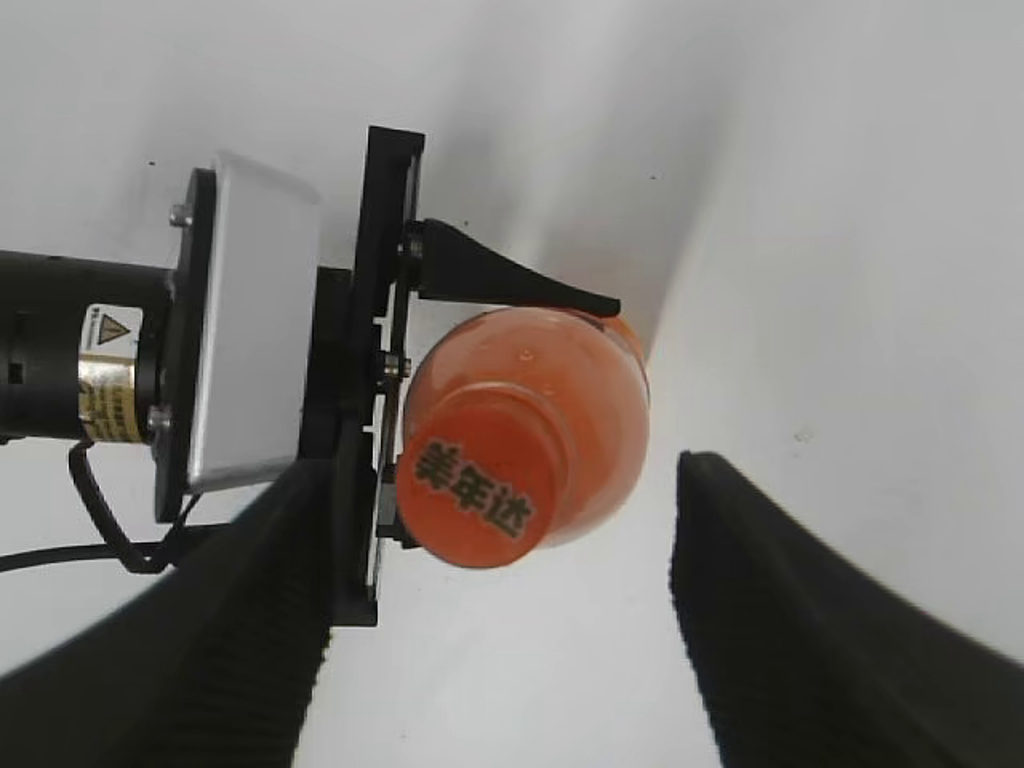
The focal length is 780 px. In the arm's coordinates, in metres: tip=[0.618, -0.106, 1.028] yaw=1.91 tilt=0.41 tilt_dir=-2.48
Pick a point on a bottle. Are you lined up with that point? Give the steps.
Bottle: pixel (524, 428)
Where the gripper would land: (521, 492)
Offset right in the image ≈ 0.000 m
Offset up in the image ≈ 0.012 m
Image right, in the arm's axes = (cos(yaw), sin(yaw)) = (cos(1.91), sin(1.91)) = (-0.333, 0.943)
Image up, in the arm's axes = (-sin(yaw), cos(yaw)) = (-0.943, -0.333)
Move = offset right × image right + offset up × image up = 0.000 × (-0.333, 0.943) + 0.012 × (-0.943, -0.333) = (-0.011, -0.004) m
Goal = tip + move = (0.618, -0.106) + (-0.011, -0.004) = (0.607, -0.110) m
Length of the move = √((-0.011)² + (-0.004)²) = 0.012 m
Lined up (within 0.02 m)? 0.012 < 0.02, so yes
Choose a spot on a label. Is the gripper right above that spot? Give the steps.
Label: pixel (108, 351)
Where the gripper would land: (521, 492)
Offset right in the image ≈ -0.130 m
Offset up in the image ≈ 0.023 m
Image right, in the arm's axes = (cos(yaw), sin(yaw)) = (cos(1.91), sin(1.91)) = (-0.333, 0.943)
Image up, in the arm's axes = (-sin(yaw), cos(yaw)) = (-0.943, -0.333)
Move = offset right × image right + offset up × image up = -0.130 × (-0.333, 0.943) + 0.023 × (-0.943, -0.333) = (0.022, -0.130) m
Goal = tip + move = (0.618, -0.106) + (0.022, -0.130) = (0.640, -0.236) m
Length of the move = √(0.022² + (-0.130)²) = 0.132 m
Lined up (within 0.02 m)? 0.132 ≥ 0.02, so no
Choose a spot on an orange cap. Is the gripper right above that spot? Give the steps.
Orange cap: pixel (482, 468)
Where the gripper would land: (521, 492)
Offset right in the image ≈ -0.007 m
Offset up in the image ≈ 0.005 m
Image right, in the arm's axes = (cos(yaw), sin(yaw)) = (cos(1.91), sin(1.91)) = (-0.333, 0.943)
Image up, in the arm's axes = (-sin(yaw), cos(yaw)) = (-0.943, -0.333)
Move = offset right × image right + offset up × image up = -0.007 × (-0.333, 0.943) + 0.005 × (-0.943, -0.333) = (-0.002, -0.008) m
Goal = tip + move = (0.618, -0.106) + (-0.002, -0.008) = (0.616, -0.114) m
Length of the move = √((-0.002)² + (-0.008)²) = 0.008 m
Lined up (within 0.02 m)? 0.008 < 0.02, so yes
